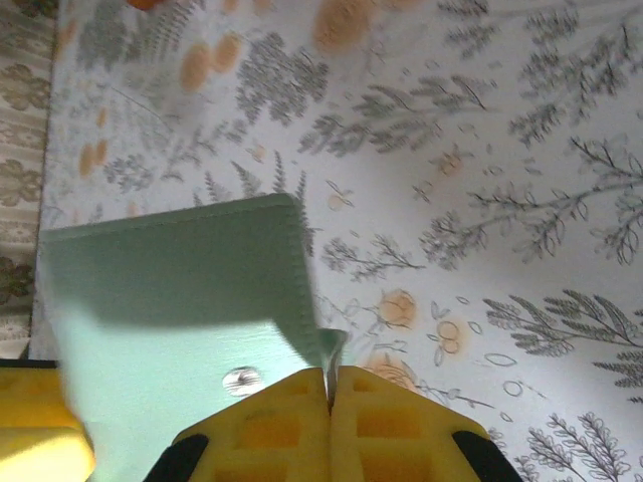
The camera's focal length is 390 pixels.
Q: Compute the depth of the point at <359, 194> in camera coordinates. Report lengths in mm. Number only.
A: 203
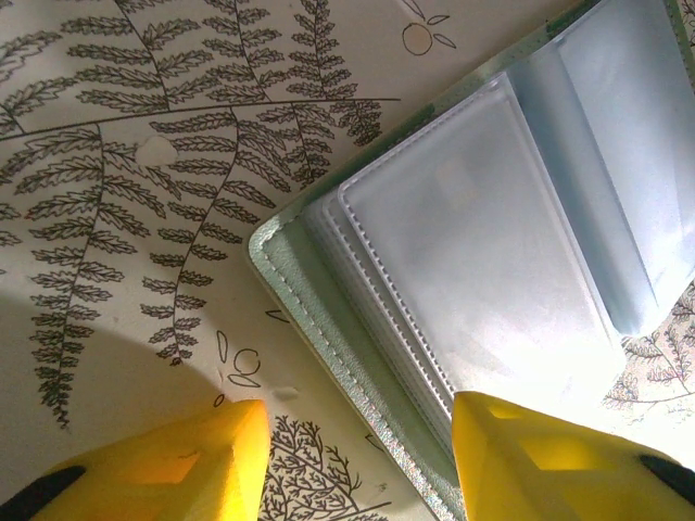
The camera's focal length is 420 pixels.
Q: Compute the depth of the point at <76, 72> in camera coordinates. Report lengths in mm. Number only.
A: 76
